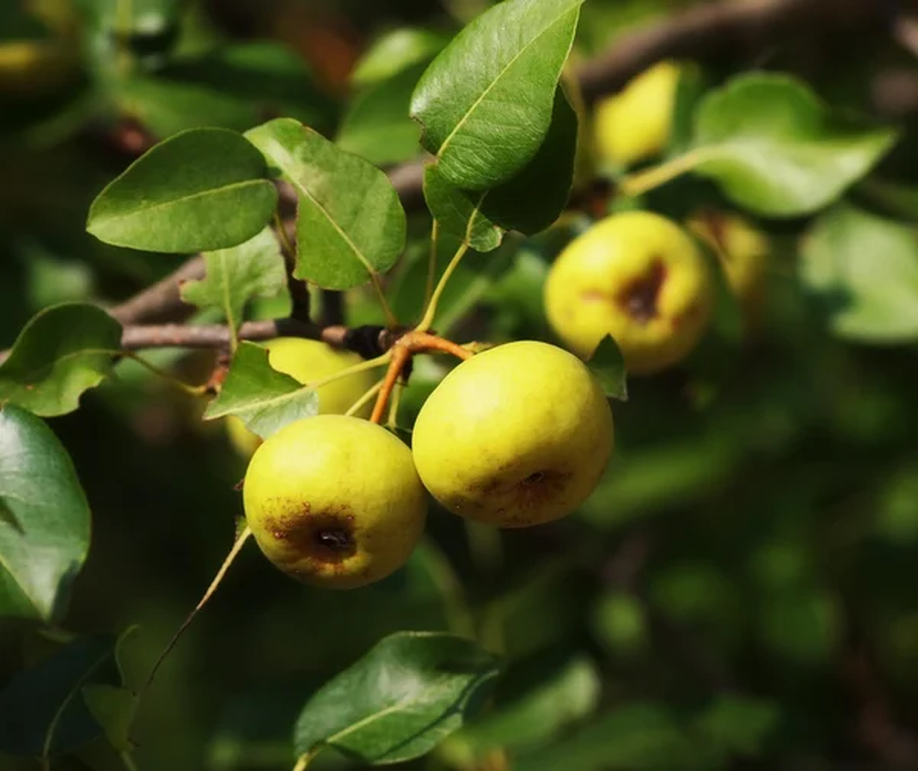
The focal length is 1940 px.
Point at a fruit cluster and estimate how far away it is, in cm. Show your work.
Location: (453, 455)
Endpoints: (245, 513), (609, 409)
Apparent size = sqrt((609 - 245)^2 + (513 - 409)^2) = 379 px
True size ≈ 7.6 cm
Distance = focal length * true size / apparent size = 1940 * 7.6 / 379 = 38.9 cm
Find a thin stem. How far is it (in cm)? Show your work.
Location: (201, 603)
Endpoints: (141, 695), (250, 528)
Apparent size = sqrt((250 - 141)^2 + (695 - 528)^2) = 199 px
True size ≈ 4.1 cm
Distance = focal length * true size / apparent size = 1940 * 4.1 / 199 = 40.0 cm
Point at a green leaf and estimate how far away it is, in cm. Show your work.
Location: (398, 698)
Endpoints: (296, 742), (493, 657)
Apparent size = sqrt((493 - 296)^2 + (742 - 657)^2) = 215 px
True size ≈ 4.9 cm
Distance = focal length * true size / apparent size = 1940 * 4.9 / 215 = 44.2 cm
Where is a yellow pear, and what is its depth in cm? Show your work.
Location: (514, 436)
Endpoints: (419, 473), (605, 398)
Apparent size = sqrt((605 - 419)^2 + (473 - 398)^2) = 201 px
True size ≈ 4.0 cm
Distance = focal length * true size / apparent size = 1940 * 4.0 / 201 = 38.6 cm
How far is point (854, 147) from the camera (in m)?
0.521
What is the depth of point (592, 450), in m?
0.390
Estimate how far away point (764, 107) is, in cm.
53.0
